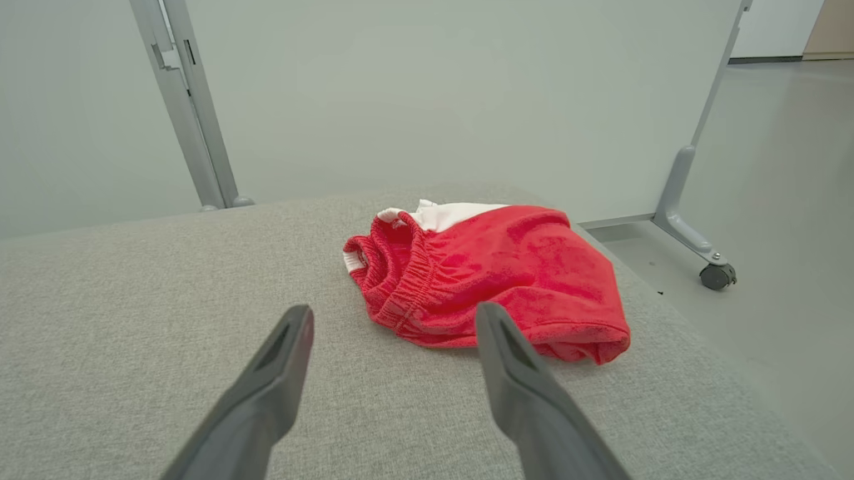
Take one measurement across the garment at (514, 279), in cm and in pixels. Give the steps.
Actual size ≈ 18.4 cm
Edges: (345, 262), (617, 290)
Apparent size = √((617 - 345)² + (290 - 262)²) = 273 px
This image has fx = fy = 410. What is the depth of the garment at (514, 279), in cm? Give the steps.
Distance from the camera = focal length · actual size / apparent size = 410 · 18.4 / 273 = 27.6 cm
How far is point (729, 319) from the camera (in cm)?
79.7
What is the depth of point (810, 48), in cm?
262.5
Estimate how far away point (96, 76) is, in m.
0.586
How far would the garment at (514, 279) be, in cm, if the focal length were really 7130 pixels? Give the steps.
Distance from the camera = focal length · actual size / apparent size = 7130 · 18.4 / 273 = 480.6 cm
